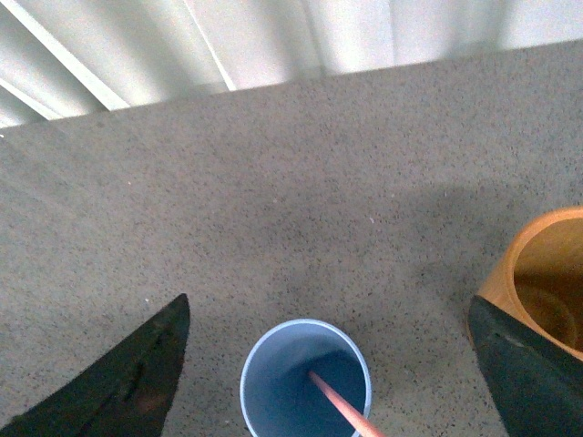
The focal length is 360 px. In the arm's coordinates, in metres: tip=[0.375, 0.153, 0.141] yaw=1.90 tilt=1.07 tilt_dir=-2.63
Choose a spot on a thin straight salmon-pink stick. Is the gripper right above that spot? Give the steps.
Thin straight salmon-pink stick: at (359, 423)
Going straight down, the gripper lands at: (388, 387)
Gap right in the picture ≈ -0.007 m
Gap up in the picture ≈ -0.028 m
Picture right, in the arm's axes = (cos(yaw), sin(yaw)) = (cos(1.90), sin(1.90)) = (-0.323, 0.946)
Picture up, in the arm's axes = (-sin(yaw), cos(yaw)) = (-0.946, -0.323)
Move = gap right × picture right + gap up × picture up = -0.007 × (-0.323, 0.946) + (-0.028) × (-0.946, -0.323) = (0.029, 0.002) m
Goal = tip + move = (0.375, 0.153) + (0.029, 0.002) = (0.404, 0.155) m
Length of the move = √(0.029² + 0.002²) = 0.029 m
Lined up (within 0.02 m)? 0.029 ≥ 0.02, so no
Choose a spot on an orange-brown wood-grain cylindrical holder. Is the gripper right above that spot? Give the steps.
Orange-brown wood-grain cylindrical holder: at (551, 307)
Going straight down, the gripper lands at: (388, 387)
Gap right in the picture ≈ 0.126 m
Gap up in the picture ≈ 0.051 m
Picture right, in the arm's axes = (cos(yaw), sin(yaw)) = (cos(1.90), sin(1.90)) = (-0.323, 0.946)
Picture up, in the arm's axes = (-sin(yaw), cos(yaw)) = (-0.946, -0.323)
Move = gap right × picture right + gap up × picture up = 0.126 × (-0.323, 0.946) + 0.051 × (-0.946, -0.323) = (-0.089, 0.103) m
Goal = tip + move = (0.375, 0.153) + (-0.089, 0.103) = (0.286, 0.256) m
Length of the move = √((-0.089)² + 0.103²) = 0.136 m
Lined up (within 0.02 m)? 0.136 ≥ 0.02, so no
